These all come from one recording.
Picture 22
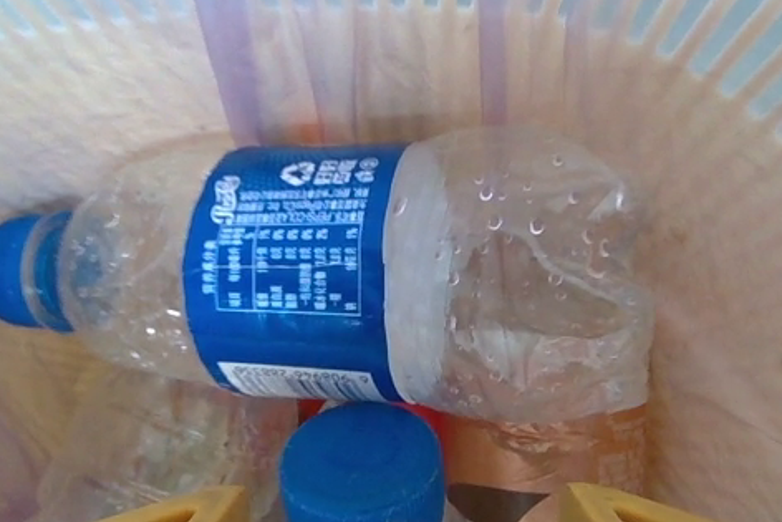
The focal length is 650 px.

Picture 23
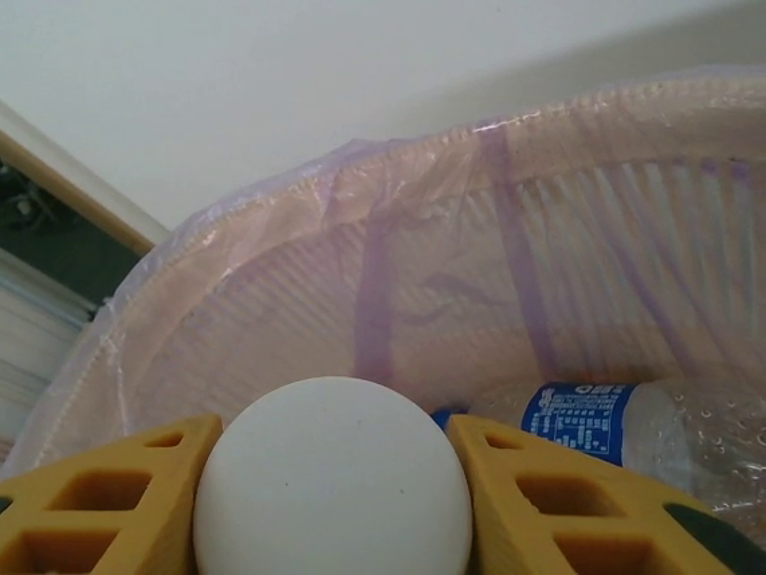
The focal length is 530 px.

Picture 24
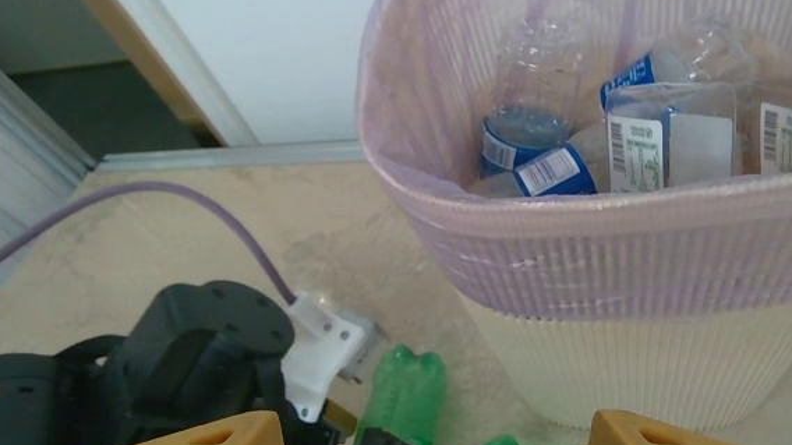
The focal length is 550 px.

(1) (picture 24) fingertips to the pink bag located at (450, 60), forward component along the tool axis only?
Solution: About 32.3cm
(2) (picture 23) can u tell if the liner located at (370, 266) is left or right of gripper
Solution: Right
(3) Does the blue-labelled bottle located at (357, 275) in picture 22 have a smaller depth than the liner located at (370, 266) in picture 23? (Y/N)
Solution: Y
